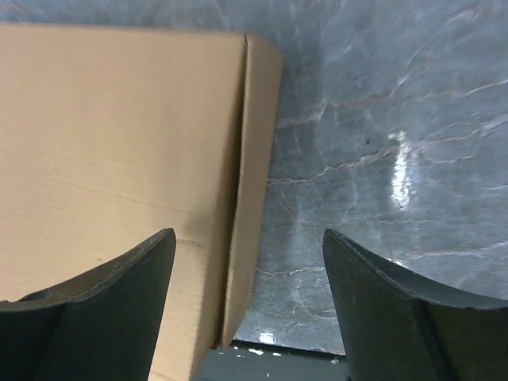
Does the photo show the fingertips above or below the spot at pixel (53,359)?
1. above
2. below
1
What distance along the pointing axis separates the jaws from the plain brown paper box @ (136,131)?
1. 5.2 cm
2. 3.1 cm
1
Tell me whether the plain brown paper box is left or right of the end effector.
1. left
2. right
1
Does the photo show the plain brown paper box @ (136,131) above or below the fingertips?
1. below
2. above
2
